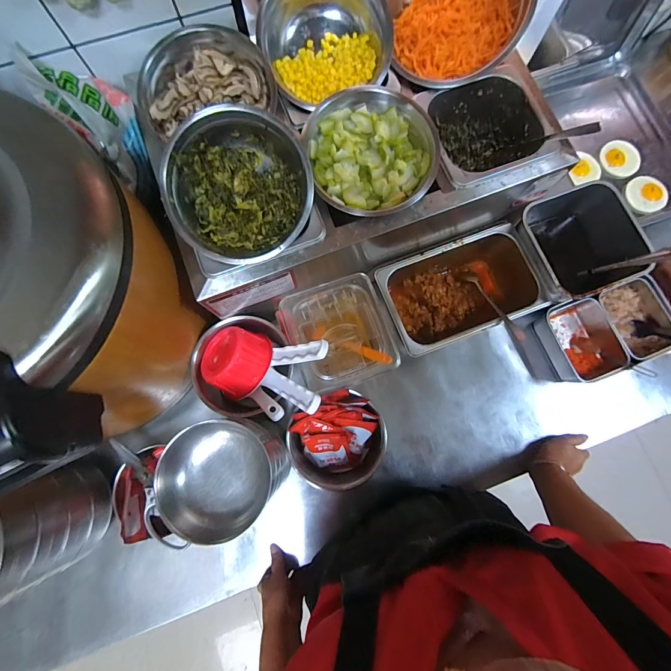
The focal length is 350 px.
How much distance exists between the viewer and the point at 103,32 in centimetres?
47.3

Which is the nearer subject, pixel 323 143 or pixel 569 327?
pixel 323 143

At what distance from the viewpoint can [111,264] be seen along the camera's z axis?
0.335 m

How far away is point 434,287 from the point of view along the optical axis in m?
0.654

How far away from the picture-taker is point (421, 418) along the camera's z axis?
2.088 ft

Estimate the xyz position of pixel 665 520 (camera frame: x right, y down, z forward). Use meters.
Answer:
(1.375, 0.768, 1.456)

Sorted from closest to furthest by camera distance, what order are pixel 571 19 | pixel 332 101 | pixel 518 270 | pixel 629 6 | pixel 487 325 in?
1. pixel 332 101
2. pixel 487 325
3. pixel 518 270
4. pixel 629 6
5. pixel 571 19

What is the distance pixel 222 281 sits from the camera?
1.508 feet

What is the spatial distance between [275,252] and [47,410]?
11.50 inches

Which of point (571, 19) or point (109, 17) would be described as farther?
point (571, 19)

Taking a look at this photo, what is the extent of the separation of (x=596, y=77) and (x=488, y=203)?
559mm

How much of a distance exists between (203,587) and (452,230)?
728mm

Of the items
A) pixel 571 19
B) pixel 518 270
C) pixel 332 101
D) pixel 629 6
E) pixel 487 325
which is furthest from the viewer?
pixel 571 19

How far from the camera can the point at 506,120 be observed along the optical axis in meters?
0.557

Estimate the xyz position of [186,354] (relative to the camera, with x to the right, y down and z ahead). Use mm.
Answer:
(-231, 29, 543)

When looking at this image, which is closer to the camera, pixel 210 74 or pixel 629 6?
pixel 210 74

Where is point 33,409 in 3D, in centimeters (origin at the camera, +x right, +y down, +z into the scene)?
(-25.6, 6.2, 29.7)

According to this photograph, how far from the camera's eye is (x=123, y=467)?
1.850 ft

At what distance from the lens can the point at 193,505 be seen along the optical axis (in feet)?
1.419

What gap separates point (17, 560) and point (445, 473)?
599 millimetres

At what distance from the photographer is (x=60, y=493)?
0.493 m

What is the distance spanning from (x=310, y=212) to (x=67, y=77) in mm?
388

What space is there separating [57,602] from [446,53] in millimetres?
1044
